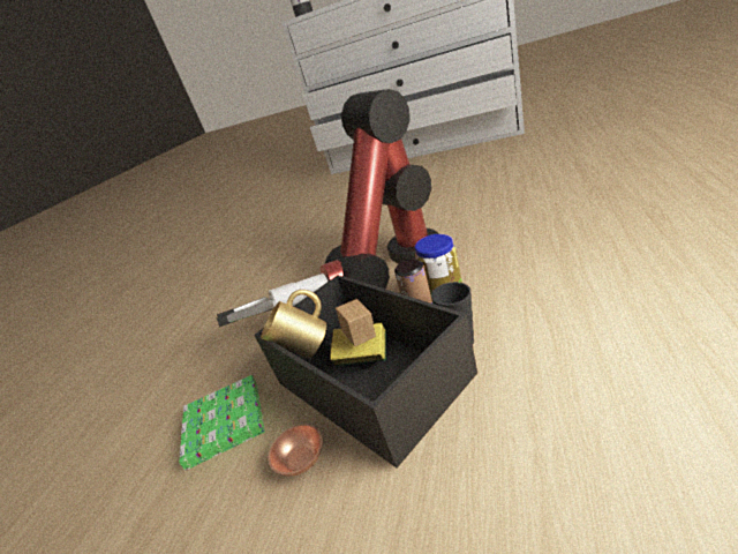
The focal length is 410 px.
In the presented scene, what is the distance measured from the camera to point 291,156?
2.554 meters

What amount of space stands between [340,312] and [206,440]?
0.297 m

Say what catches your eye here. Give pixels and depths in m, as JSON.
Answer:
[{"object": "sponge", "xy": [359, 352], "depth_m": 0.691}, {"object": "bowl", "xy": [295, 450], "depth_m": 0.616}, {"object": "mug", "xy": [295, 326], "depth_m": 0.666}, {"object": "box", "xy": [220, 421], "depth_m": 0.687}]

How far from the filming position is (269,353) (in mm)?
697

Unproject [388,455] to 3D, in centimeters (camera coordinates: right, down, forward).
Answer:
(2.5, 23.8, 54.6)

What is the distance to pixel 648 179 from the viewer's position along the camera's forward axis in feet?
3.409

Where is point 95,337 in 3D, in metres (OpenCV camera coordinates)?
(-0.764, 0.169, 1.141)

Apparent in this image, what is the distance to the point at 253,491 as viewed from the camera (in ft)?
1.909

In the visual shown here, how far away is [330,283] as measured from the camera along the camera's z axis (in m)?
0.788

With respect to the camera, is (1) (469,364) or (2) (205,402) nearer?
(1) (469,364)

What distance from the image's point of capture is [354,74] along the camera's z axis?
1663mm

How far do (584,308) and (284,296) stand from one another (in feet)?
1.815

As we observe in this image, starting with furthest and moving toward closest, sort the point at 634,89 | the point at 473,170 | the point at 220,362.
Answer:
1. the point at 634,89
2. the point at 473,170
3. the point at 220,362

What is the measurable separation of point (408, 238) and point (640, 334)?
519 mm

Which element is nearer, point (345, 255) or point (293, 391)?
point (293, 391)

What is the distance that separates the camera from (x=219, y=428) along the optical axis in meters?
0.674

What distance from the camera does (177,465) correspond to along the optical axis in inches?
26.02

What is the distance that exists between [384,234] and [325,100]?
78.9cm
